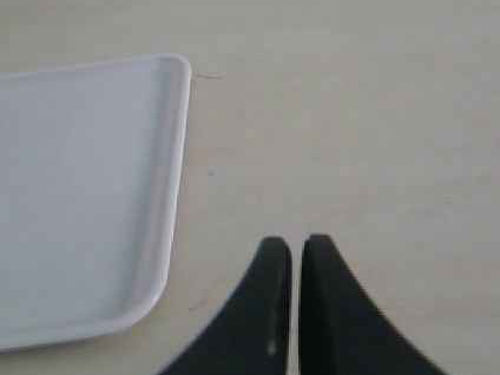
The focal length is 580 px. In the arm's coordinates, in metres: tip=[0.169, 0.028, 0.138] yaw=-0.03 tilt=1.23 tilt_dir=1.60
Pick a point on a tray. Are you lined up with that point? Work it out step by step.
Tray: at (44, 196)
Spot straight below the gripper: below the image
Offset right in the image ≈ -0.190 m
Offset up in the image ≈ 0.193 m
Image right, in the arm's axes = (cos(yaw), sin(yaw)) = (cos(-0.03), sin(-0.03)) = (1.000, -0.030)
Image up, in the arm's axes = (-sin(yaw), cos(yaw)) = (0.030, 1.000)
Move = offset right × image right + offset up × image up = -0.190 × (1.000, -0.030) + 0.193 × (0.030, 1.000) = (-0.184, 0.199) m
New position = tip + move = (0.169, 0.028) + (-0.184, 0.199) = (-0.015, 0.227) m
Distance to move = √((-0.184)² + 0.199²) = 0.271 m
Lined up (within 0.02 m)? 0.271 ≥ 0.02, so no
